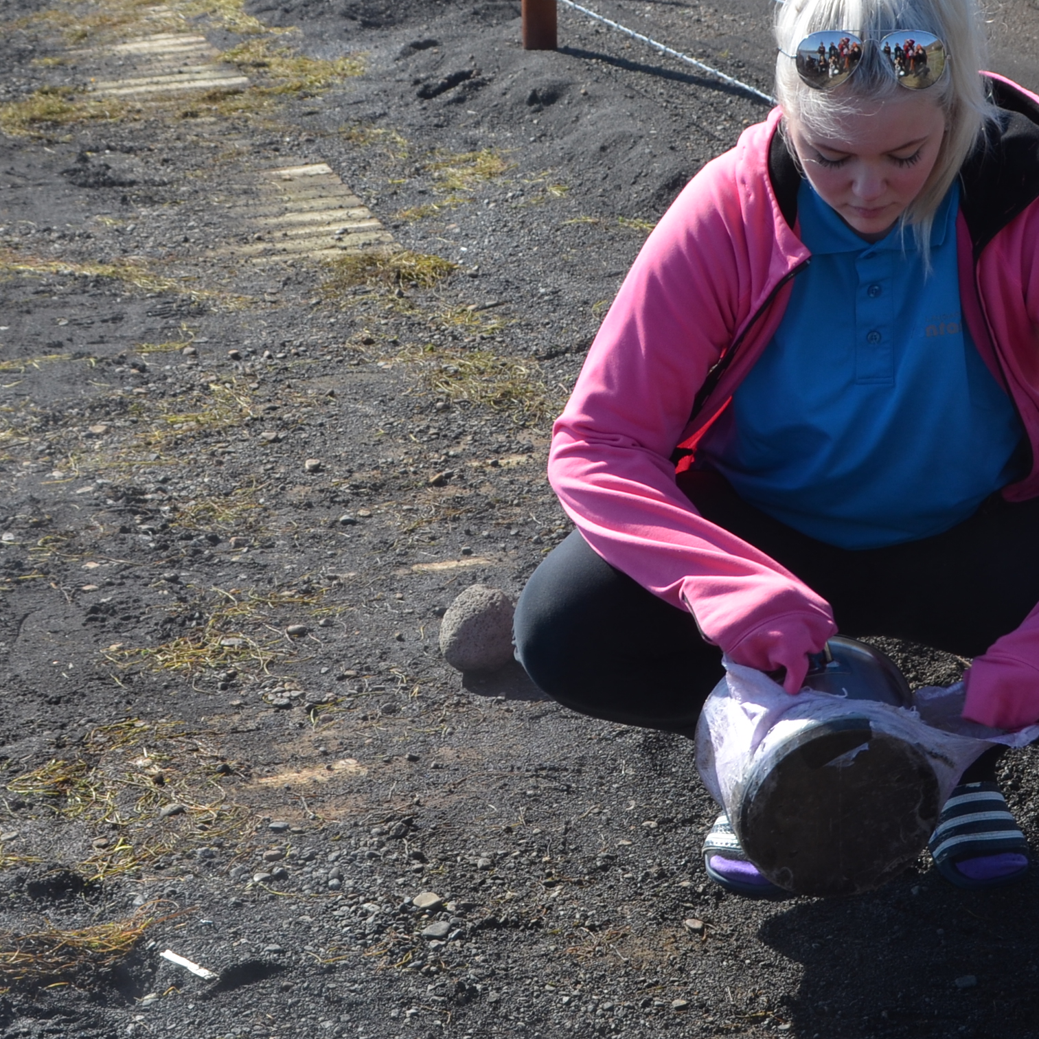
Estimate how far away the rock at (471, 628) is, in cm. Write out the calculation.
Edges: (477, 584), (477, 671)
Actual size: about 14.7 cm
Size in the image = 671 - 584 = 87 px
Focal length: about 1980 px
Depth = focal length * actual size / size in the image = 1980 * 14.7 / 87 = 334.6 cm
